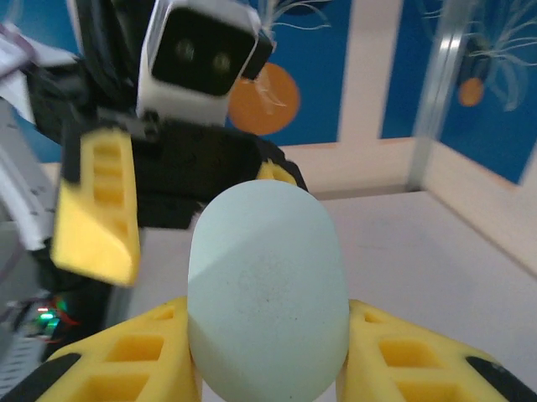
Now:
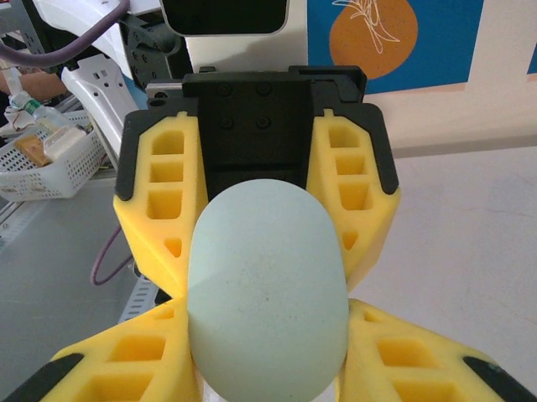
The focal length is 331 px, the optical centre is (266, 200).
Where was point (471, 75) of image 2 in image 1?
[339, 137]
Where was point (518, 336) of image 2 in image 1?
hidden
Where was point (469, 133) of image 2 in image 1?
[342, 183]
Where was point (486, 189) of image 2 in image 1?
[356, 229]
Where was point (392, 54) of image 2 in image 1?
[280, 116]
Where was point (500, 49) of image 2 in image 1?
[358, 119]
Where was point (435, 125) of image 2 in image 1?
[315, 175]
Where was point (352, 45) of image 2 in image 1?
[246, 105]
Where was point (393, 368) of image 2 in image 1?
on the gripper
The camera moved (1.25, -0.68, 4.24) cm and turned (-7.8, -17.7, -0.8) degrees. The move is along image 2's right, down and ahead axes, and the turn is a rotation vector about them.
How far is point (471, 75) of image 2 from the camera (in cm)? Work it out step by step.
Match in image 1: (339, 137)
Lens distortion: small
Without the rotation = (339, 137) rotated by (7.8, 17.7, 0.8) degrees = (465, 79)
Disparity in x = 465 - 471 = -6 px, too small to triangulate
Depth ≈ 64.8 cm
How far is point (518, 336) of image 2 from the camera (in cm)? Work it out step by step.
Match in image 1: hidden, so can't triangulate
Depth ≈ 37.8 cm
